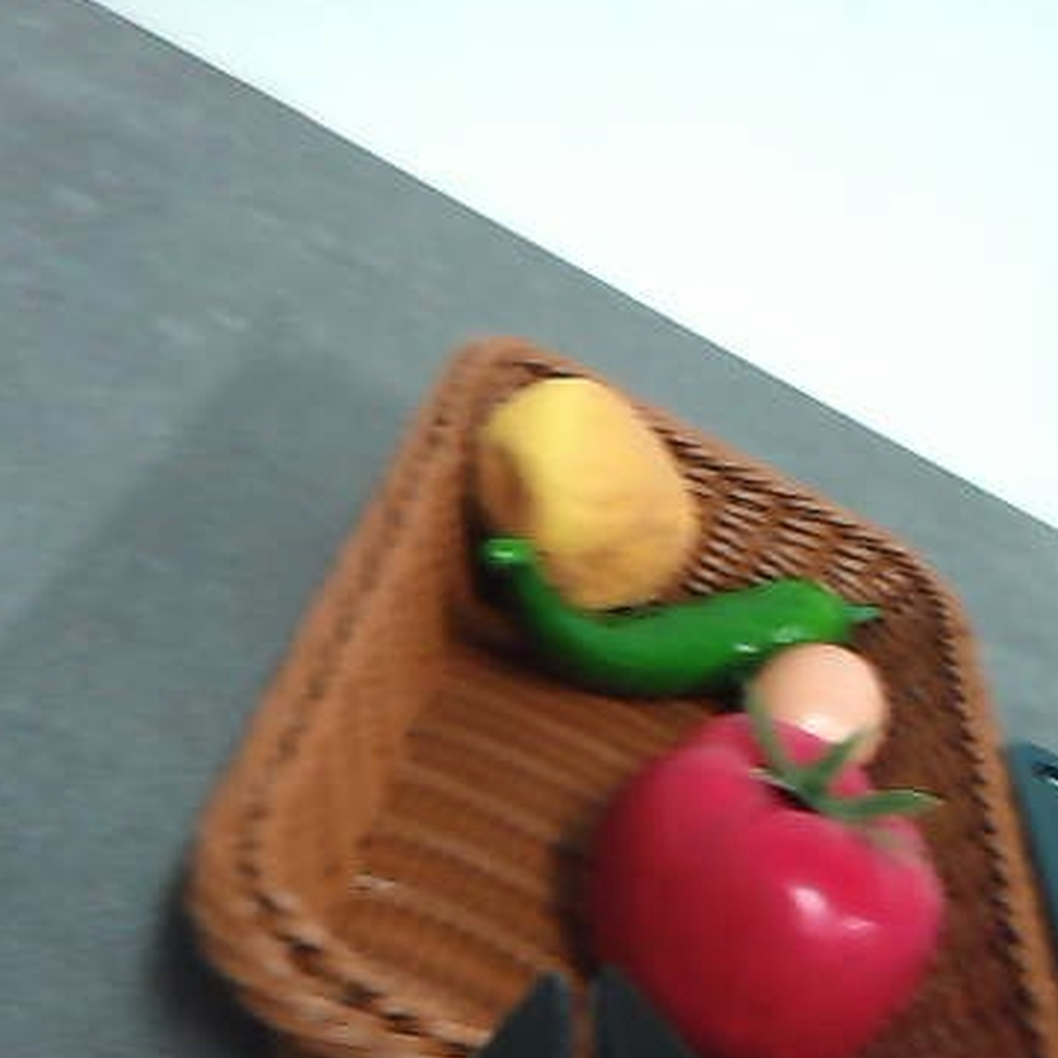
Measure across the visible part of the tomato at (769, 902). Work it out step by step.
Real size: about 7.7 cm
Endpoints: (607, 812), (916, 984)
Apparent size = sqrt((916 - 607)^2 + (984 - 812)^2) = 354 px
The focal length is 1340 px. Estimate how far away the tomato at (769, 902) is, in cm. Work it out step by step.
Distance from the camera = focal length * real size / apparent size = 1340 * 7.7 / 354 = 29.1 cm
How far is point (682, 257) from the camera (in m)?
0.703
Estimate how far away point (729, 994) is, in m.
0.282
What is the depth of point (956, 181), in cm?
67.7
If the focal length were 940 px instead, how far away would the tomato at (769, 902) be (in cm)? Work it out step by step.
Distance from the camera = focal length * real size / apparent size = 940 * 7.7 / 354 = 20.4 cm
